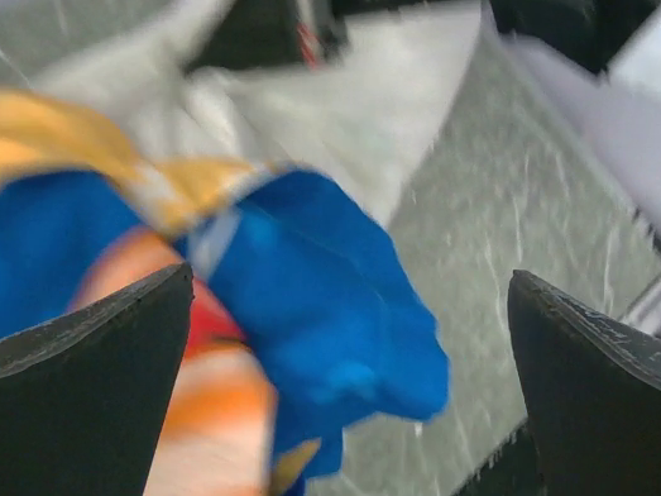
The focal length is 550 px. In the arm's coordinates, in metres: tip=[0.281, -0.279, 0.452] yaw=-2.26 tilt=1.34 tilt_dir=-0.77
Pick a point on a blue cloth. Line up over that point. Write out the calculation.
Blue cloth: at (330, 285)
Going straight down, the gripper lands at: (268, 359)
Gap right in the picture ≈ 0.026 m
Gap up in the picture ≈ 0.037 m
Picture right, in the arm's axes = (cos(yaw), sin(yaw)) = (cos(-2.26), sin(-2.26)) = (-0.636, -0.772)
Picture up, in the arm's axes = (-sin(yaw), cos(yaw)) = (0.772, -0.636)
Move = gap right × picture right + gap up × picture up = 0.026 × (-0.636, -0.772) + 0.037 × (0.772, -0.636) = (0.012, -0.044) m
New position = tip + move = (0.281, -0.279) + (0.012, -0.044) = (0.293, -0.323) m
Length of the move = √(0.012² + (-0.044)²) = 0.046 m
Lined up already (within 0.02 m)? 0.046 ≥ 0.02, so no
